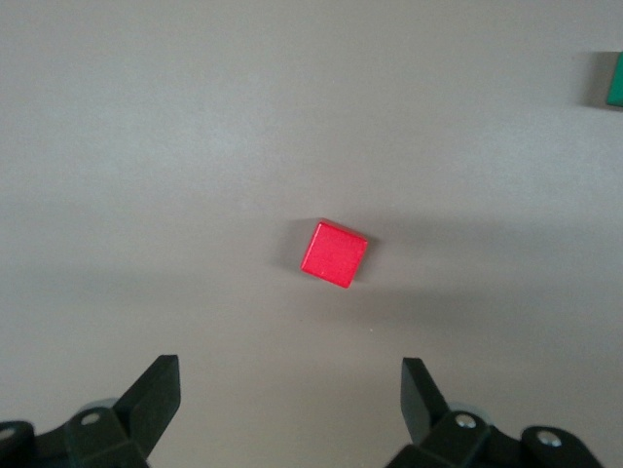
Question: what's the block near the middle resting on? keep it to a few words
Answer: a plain grey surface

Question: Say the depth of the point at (489, 345). Roughly is fine.
Answer: ~41cm

Question: What's the distance from my viewpoint to the point at (145, 319)? Roughly is fine.
Answer: ~42cm

Question: the depth at the red cube @ (335, 254)? Roughly is fine.
Answer: ~36cm

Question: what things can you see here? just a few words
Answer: two blocks, gripper fingers, grey surface

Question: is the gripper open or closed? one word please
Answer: open

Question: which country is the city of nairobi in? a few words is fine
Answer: kenya, in east africa

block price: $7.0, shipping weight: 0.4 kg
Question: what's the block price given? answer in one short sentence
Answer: the block price is $7.0.

